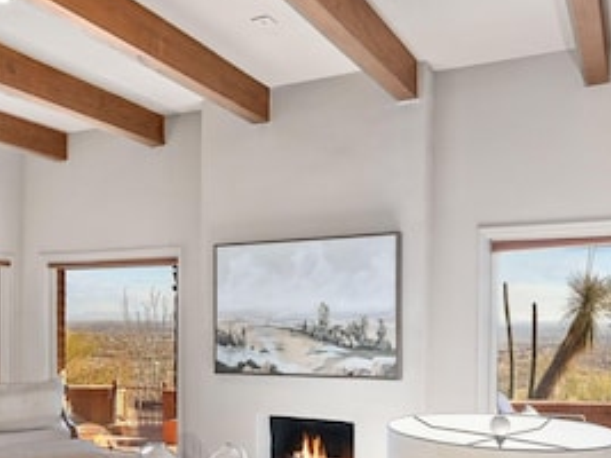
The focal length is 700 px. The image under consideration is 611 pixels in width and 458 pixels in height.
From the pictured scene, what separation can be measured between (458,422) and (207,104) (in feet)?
13.5

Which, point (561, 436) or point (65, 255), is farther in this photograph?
point (65, 255)

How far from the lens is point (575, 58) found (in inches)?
175

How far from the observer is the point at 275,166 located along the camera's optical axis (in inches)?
203

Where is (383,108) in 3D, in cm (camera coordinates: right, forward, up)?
(50, 482, 79)

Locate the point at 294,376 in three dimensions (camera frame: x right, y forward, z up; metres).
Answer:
(-0.09, 4.89, -1.06)

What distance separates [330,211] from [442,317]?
1.05 meters

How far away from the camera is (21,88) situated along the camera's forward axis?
449 centimetres

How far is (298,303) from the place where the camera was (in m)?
4.90

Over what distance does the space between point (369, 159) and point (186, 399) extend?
2364 millimetres

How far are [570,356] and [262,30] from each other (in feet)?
9.36

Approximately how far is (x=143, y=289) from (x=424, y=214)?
2.83 meters

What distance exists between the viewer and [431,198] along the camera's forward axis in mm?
4758

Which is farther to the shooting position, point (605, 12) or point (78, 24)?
point (605, 12)

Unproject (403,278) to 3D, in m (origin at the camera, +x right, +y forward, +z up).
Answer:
(0.63, 4.63, -0.34)

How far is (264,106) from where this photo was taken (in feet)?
16.8

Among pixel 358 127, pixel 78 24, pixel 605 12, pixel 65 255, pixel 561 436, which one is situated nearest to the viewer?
pixel 561 436

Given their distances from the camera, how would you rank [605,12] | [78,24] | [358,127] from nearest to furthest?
[78,24]
[605,12]
[358,127]

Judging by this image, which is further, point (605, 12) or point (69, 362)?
point (69, 362)

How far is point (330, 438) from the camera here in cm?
489

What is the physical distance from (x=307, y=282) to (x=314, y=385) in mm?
721

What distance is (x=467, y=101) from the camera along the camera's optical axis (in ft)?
15.7

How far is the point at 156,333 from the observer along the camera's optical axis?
617 centimetres
